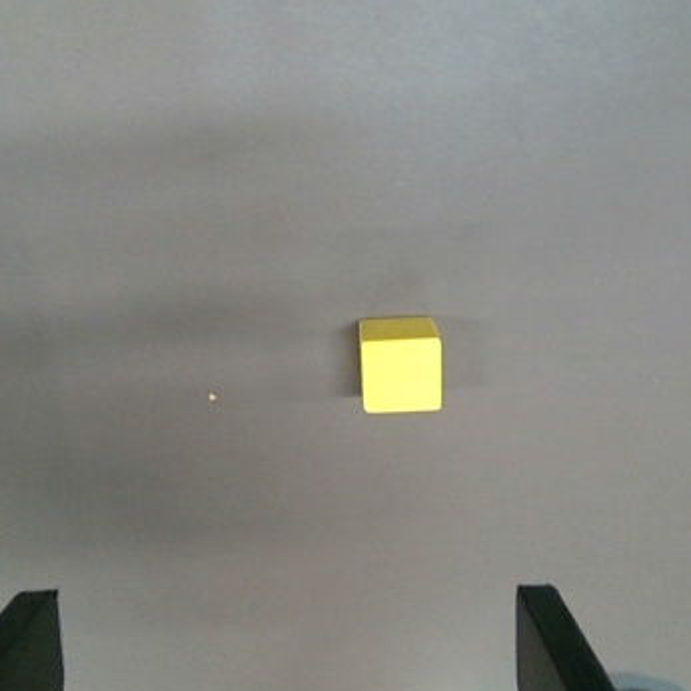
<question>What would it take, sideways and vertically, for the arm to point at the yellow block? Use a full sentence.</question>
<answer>The sideways and vertical offset from the gripper's axis to the yellow block is 5.1 centimeters to the right and 0.5 centimeters up.</answer>
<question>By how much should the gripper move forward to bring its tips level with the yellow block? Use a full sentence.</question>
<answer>Moving straight along its axis, the tool tip reaches the level of the yellow block after 32.3 centimeters.</answer>
